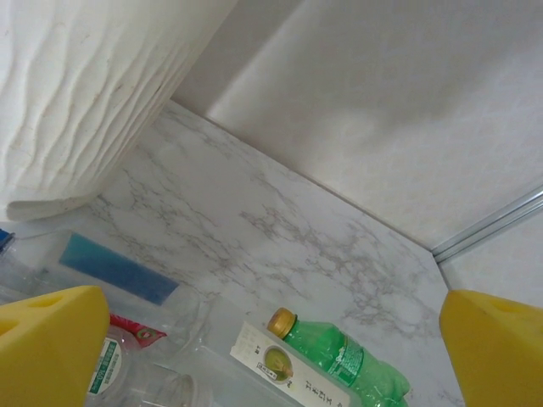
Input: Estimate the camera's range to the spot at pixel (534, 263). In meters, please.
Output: It's 0.674 meters away.
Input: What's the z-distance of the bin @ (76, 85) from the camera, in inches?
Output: Around 7.1 inches.
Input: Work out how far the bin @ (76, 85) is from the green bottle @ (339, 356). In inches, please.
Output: I'd say 12.3 inches.
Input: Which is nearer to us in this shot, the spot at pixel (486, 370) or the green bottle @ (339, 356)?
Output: That's the spot at pixel (486, 370).
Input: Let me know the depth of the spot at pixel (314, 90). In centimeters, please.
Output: 51.4 centimeters from the camera.
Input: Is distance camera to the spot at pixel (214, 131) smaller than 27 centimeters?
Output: No
